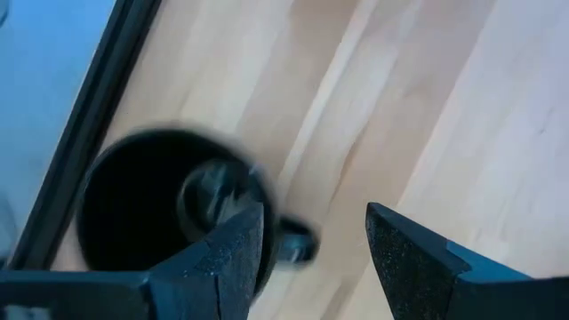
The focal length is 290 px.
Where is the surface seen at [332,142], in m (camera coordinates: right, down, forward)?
(0.036, -0.016, 0.227)

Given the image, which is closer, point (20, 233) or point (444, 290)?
point (444, 290)

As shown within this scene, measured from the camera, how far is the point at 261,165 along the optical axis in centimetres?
23.0

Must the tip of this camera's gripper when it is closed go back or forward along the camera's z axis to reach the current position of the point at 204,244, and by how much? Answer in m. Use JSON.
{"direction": "back", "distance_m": 0.039}

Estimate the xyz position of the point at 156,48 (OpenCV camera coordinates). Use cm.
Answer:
(-10.7, -9.3, 23.3)

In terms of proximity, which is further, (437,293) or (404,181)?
(404,181)

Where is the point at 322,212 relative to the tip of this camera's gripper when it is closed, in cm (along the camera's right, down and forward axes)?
(1.8, 2.0, 11.9)

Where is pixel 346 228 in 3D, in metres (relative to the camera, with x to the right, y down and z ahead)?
(0.047, 0.051, 0.228)

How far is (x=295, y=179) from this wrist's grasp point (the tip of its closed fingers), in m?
0.120

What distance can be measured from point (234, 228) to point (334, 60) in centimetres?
18.4

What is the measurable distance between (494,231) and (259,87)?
0.217 meters

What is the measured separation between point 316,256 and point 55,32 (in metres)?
0.278

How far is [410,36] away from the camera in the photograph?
0.731ft

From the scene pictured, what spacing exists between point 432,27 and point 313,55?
0.311 ft

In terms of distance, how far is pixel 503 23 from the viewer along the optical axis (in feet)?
0.718

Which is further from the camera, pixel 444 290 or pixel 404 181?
pixel 404 181

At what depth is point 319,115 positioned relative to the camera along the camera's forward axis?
22.8cm

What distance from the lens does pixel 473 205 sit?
0.223m

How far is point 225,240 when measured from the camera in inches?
2.85

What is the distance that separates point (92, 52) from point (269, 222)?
20.6 cm

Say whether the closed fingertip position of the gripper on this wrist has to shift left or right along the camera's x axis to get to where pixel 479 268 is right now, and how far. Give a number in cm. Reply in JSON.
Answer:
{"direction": "right", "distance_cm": 3.0}

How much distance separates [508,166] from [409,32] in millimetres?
130

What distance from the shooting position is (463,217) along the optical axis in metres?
0.223

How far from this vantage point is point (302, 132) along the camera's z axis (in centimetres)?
22.8

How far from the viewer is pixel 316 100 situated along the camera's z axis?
227mm
